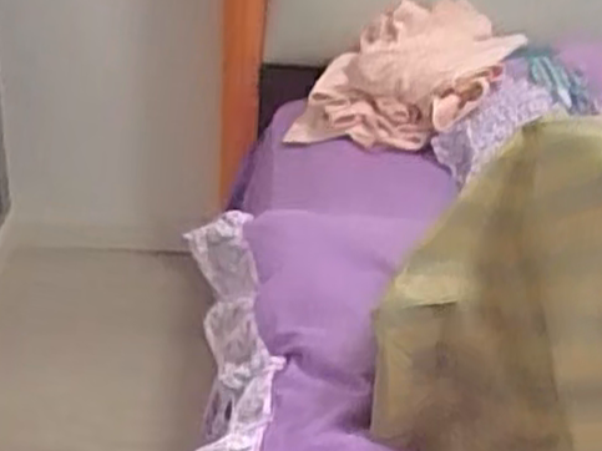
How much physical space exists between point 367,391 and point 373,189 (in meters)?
0.826

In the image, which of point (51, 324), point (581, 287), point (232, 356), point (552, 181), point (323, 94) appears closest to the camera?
point (581, 287)

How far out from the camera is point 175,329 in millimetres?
1755

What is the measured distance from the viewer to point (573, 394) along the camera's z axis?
1.872ft

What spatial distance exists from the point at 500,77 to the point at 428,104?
115 millimetres

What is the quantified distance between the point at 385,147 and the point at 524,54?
0.322 meters

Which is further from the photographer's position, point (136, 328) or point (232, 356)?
point (136, 328)

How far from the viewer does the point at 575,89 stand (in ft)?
4.712

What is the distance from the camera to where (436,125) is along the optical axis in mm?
1453

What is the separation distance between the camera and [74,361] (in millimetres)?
1695

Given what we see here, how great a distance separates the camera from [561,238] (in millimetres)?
592

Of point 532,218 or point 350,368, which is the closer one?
point 532,218

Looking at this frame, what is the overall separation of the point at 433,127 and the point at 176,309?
0.619 metres

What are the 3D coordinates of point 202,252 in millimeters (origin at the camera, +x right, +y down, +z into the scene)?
(-93, 26, 910)

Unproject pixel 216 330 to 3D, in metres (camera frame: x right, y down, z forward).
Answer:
(-0.073, 0.092, 0.824)

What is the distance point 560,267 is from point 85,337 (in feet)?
4.289

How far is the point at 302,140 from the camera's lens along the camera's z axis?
1480mm

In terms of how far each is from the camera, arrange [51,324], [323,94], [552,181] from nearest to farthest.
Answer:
1. [552,181]
2. [323,94]
3. [51,324]

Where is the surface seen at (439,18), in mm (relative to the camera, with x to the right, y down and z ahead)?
(231, -344, 1595)

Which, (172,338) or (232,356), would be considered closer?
(232,356)

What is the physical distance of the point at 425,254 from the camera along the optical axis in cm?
67.8

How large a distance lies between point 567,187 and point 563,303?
0.283 ft

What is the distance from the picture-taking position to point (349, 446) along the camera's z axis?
25.86 inches
